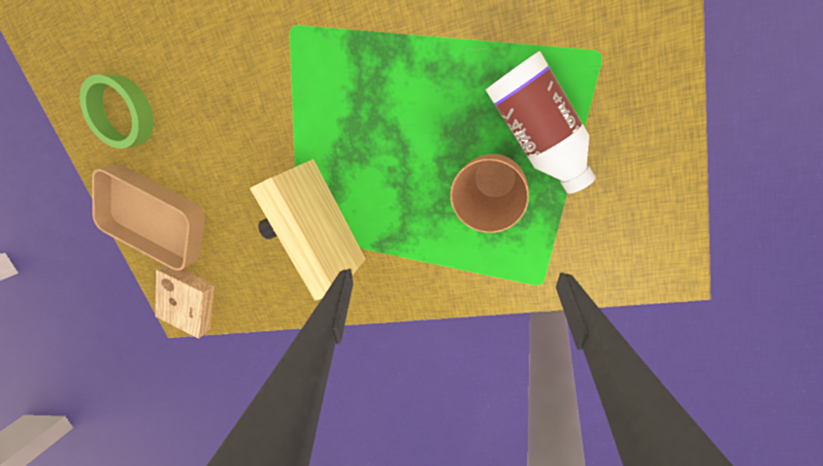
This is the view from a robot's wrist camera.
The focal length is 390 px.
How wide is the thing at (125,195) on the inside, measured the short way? 103 mm
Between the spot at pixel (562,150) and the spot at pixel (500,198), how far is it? 101 mm
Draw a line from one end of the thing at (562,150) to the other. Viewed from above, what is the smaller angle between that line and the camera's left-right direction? 54 degrees
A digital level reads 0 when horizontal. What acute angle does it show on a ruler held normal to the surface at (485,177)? 90 degrees
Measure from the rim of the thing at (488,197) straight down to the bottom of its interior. 71 mm
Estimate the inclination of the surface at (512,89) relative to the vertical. 78 degrees
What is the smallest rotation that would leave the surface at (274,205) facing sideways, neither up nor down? 90 degrees
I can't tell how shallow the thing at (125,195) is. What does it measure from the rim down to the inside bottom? 27 mm
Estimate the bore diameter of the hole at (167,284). 24 mm
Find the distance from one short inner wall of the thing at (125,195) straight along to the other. 162 mm
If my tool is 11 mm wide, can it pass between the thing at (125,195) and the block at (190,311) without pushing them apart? yes
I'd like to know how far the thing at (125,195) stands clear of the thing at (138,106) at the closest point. 39 mm
